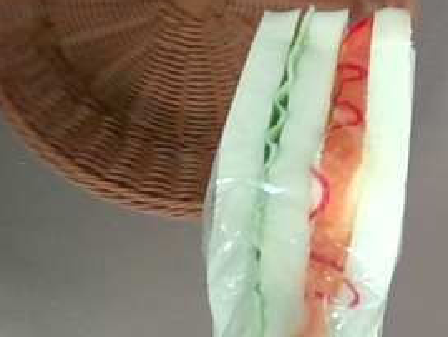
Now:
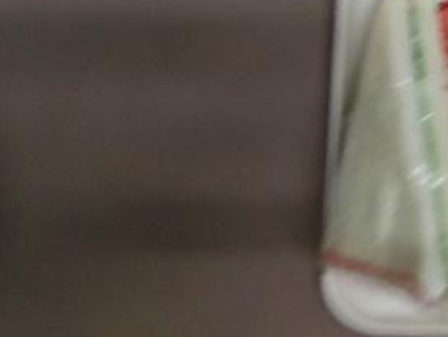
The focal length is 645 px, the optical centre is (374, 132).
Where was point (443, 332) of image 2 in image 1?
out of view
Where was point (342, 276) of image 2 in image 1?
out of view
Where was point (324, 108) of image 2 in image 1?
out of view
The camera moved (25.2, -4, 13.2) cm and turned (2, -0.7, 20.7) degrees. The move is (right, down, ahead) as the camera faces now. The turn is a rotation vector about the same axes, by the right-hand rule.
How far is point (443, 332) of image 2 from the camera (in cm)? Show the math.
In image 1: out of view, so can't triangulate
Depth by eye ≈ 37.6 cm
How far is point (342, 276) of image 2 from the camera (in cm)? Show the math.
In image 1: out of view, so can't triangulate
Depth by eye ≈ 36.2 cm
